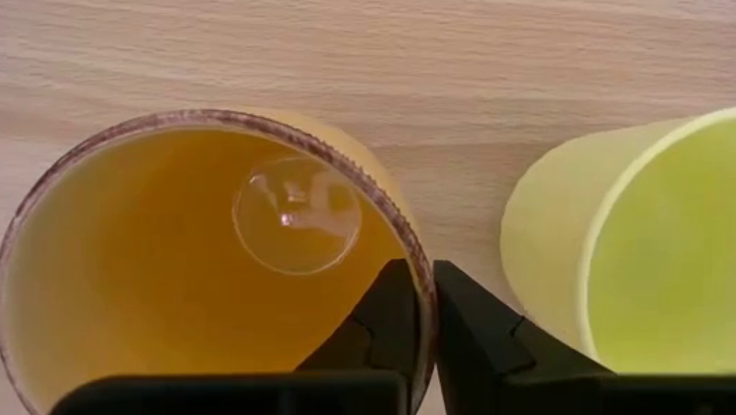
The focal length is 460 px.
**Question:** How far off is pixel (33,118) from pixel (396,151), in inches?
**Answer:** about 6.1 in

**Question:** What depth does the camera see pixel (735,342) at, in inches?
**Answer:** about 5.4 in

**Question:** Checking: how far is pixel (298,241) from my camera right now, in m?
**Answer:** about 0.162 m

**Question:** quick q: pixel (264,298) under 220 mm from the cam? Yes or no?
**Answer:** yes

